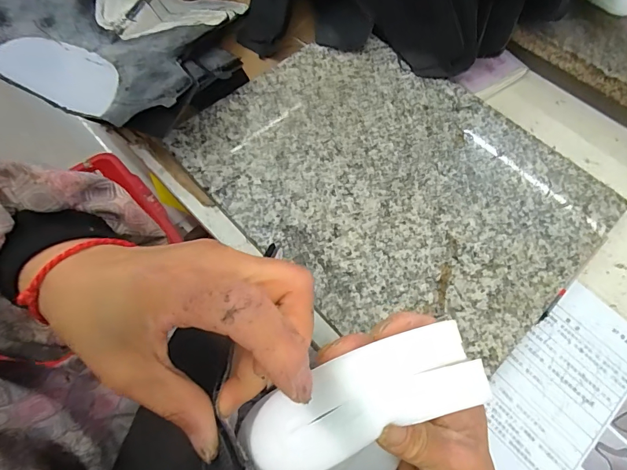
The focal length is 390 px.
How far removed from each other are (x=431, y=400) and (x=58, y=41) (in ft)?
1.80

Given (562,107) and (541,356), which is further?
(562,107)

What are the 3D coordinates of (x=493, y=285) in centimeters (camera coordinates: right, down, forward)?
(16.3, 4.6, 33.7)

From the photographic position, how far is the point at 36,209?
22.3 cm

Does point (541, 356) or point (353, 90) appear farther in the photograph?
point (353, 90)

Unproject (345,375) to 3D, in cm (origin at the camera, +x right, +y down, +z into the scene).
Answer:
(1.7, 6.7, 18.9)

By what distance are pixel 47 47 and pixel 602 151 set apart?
0.65 m

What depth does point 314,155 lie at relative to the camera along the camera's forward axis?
416 millimetres

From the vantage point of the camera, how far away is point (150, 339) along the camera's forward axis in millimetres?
164

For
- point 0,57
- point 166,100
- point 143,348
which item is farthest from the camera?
point 0,57

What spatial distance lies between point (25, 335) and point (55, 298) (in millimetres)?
71

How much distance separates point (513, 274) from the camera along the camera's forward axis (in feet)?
1.11

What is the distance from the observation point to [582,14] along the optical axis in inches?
17.06

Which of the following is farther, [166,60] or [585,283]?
[166,60]

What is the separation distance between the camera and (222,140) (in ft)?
1.42

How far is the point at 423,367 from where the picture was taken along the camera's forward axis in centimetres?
19.1

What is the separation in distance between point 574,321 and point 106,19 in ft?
1.99

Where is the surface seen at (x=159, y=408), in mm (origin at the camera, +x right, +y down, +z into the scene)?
(-63, 73, 178)

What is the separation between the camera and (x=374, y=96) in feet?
1.45

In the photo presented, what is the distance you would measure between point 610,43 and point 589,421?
410 millimetres

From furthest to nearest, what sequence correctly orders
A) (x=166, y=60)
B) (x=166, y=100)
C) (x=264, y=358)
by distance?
(x=166, y=60) > (x=166, y=100) > (x=264, y=358)

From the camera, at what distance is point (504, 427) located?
311 millimetres

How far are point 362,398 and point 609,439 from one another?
26.1cm
